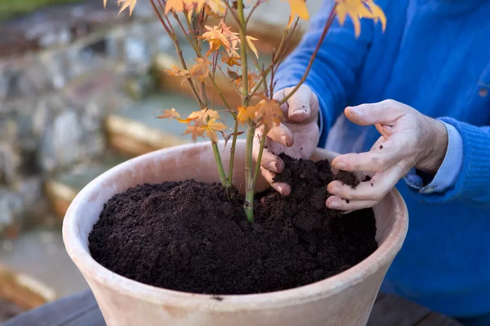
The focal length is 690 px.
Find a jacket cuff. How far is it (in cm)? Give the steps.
Location: (445, 169)
Opposite edges: (422, 193), (461, 138)
Apparent size = √((461 − 422)² + (193 − 138)²) = 67 px
Physical size ≈ 9.1 cm
Depth = focal length × physical size ÷ apparent size = 690 × 9.1 ÷ 67 = 93.7 cm
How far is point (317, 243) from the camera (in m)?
0.88
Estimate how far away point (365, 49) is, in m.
1.21
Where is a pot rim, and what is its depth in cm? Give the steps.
Location: (225, 299)
Opposite edges: (65, 245), (387, 263)
Apparent size = √((387 − 65)² + (263 − 245)²) = 323 px
Physical size ≈ 34.6 cm
Depth = focal length × physical size ÷ apparent size = 690 × 34.6 ÷ 323 = 73.9 cm
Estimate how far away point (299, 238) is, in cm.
88.1
